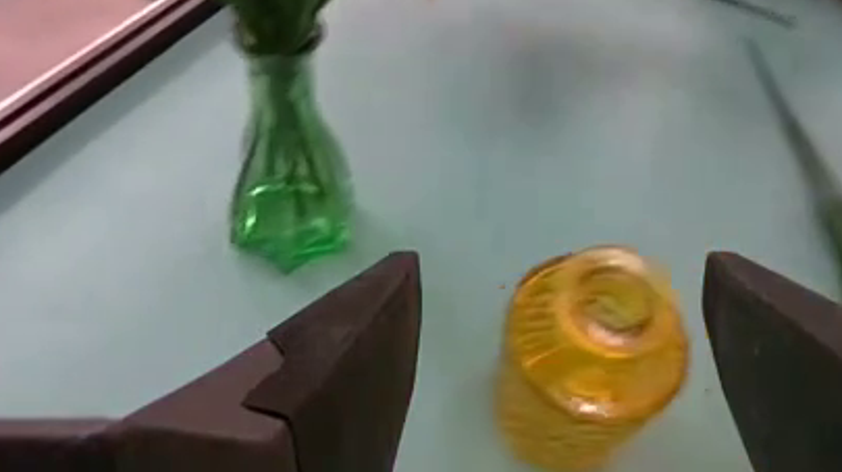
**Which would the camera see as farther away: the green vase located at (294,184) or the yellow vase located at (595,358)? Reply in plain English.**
That's the green vase.

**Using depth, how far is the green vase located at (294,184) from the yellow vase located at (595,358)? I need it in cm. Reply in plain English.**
Roughly 16.6 cm.

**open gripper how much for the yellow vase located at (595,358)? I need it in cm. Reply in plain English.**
Maybe 6.8 cm.

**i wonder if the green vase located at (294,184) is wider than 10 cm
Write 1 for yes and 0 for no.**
0

